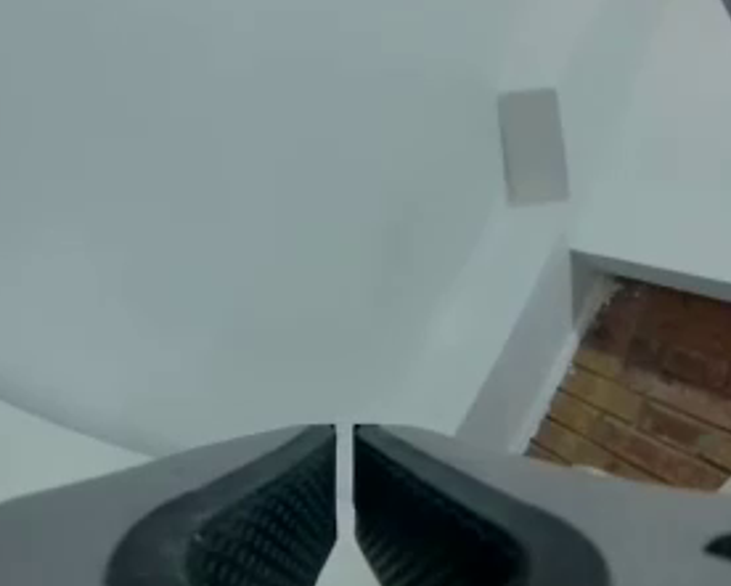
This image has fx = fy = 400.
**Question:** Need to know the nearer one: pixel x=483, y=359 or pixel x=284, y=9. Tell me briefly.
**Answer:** Closer: pixel x=284, y=9

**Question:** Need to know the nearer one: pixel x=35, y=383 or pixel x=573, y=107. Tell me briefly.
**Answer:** Closer: pixel x=35, y=383

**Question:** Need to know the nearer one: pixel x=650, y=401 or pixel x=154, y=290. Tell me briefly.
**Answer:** Closer: pixel x=154, y=290

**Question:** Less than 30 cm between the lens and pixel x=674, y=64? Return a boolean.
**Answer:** False

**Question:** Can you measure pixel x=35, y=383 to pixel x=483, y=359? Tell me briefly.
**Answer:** About 75.0 cm apart.

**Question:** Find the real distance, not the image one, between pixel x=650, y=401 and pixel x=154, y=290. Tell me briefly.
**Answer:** Just about 87.0 cm.

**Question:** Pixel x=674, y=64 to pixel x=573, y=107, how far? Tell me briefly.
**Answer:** Close to 31.5 cm.

